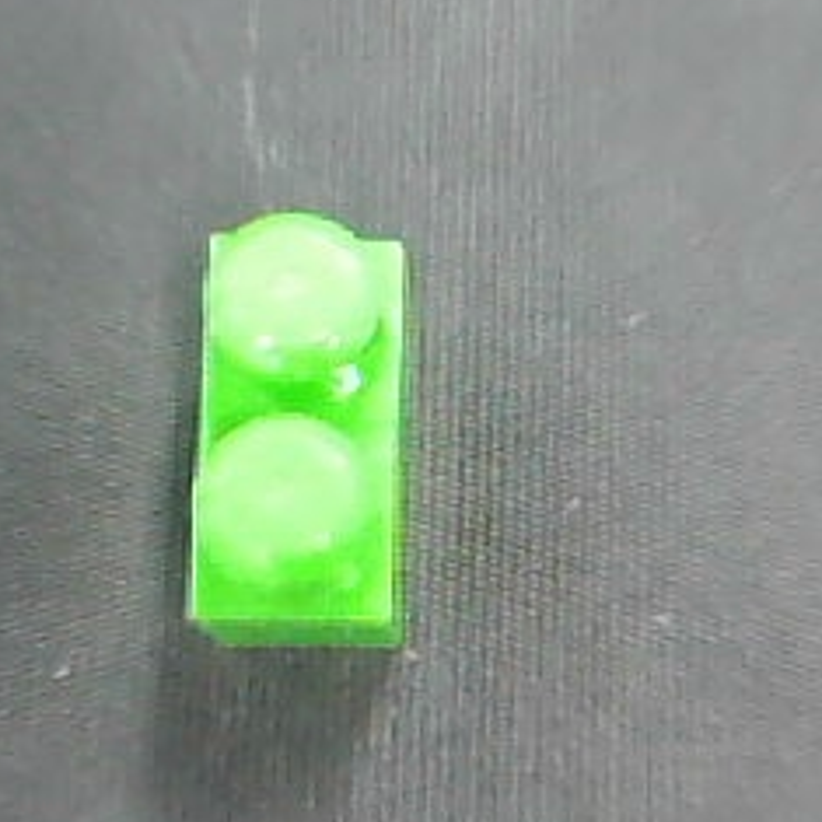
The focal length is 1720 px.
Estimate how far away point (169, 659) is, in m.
0.298
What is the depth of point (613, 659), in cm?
30.1
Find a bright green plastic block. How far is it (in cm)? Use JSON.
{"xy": [306, 316], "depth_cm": 26.1}
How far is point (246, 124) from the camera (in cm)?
31.7
